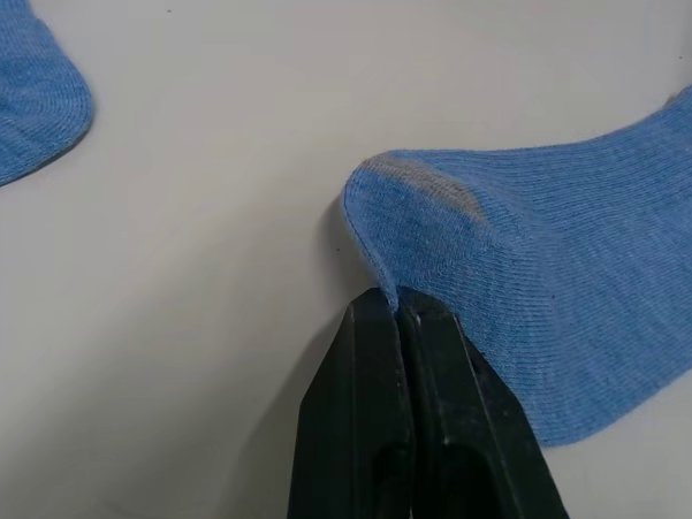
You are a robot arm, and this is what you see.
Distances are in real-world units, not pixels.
Measure the straight-line distance from the point at [400, 287] to the point at [427, 357].
Answer:
2.5 cm
How long would a straight line from the point at [582, 435] to the point at [393, 409] be?
Answer:
5.6 cm
Depth estimate for the point at [427, 357], please.
Answer:
6.8 cm
Which has the lower depth value, the point at [400, 287] or the point at [393, 409]?
Answer:
The point at [393, 409]
Depth reading at the point at [555, 348]?
Answer:
9.7 cm
